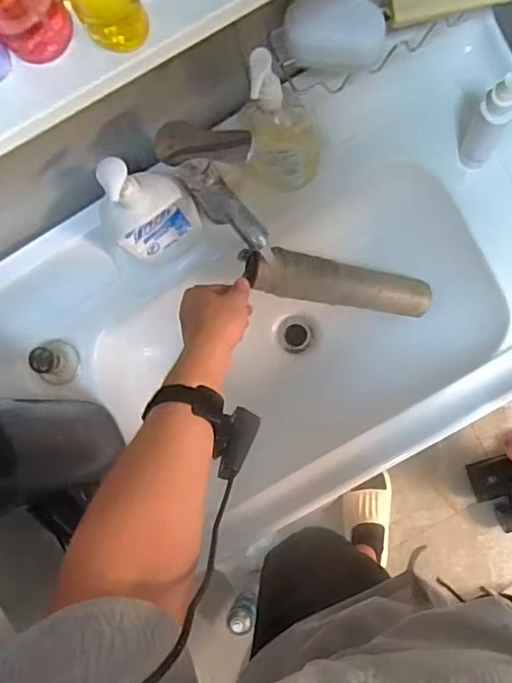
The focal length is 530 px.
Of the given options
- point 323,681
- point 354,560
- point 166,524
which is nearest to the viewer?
point 323,681

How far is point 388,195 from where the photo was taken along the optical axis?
2.496 ft

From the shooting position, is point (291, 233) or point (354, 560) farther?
point (291, 233)

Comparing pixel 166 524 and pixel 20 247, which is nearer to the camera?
pixel 166 524

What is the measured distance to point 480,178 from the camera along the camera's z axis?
0.713 m

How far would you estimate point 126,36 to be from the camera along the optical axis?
407 mm

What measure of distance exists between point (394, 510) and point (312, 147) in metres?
0.996

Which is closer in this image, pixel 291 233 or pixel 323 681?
pixel 323 681

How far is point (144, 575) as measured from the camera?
362 millimetres

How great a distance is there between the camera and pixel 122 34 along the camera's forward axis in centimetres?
40.6

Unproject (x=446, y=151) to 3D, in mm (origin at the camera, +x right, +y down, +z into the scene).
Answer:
(251, -239, 719)

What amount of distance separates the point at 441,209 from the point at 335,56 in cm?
22.9

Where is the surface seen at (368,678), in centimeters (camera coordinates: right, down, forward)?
(6.1, 18.5, 26.0)

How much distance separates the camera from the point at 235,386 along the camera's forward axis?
0.823 meters

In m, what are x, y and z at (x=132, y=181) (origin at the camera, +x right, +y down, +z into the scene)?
(-0.125, -0.159, 0.623)

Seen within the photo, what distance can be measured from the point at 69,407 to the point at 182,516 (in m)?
0.276

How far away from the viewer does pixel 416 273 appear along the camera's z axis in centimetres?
77.4

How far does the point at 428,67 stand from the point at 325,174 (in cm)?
17.4

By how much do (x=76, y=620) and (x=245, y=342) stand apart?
22.71 inches

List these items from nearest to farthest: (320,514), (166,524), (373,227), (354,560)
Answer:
1. (166,524)
2. (354,560)
3. (373,227)
4. (320,514)

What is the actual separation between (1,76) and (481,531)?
4.479ft

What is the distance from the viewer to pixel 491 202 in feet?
2.336

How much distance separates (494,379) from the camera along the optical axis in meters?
0.659
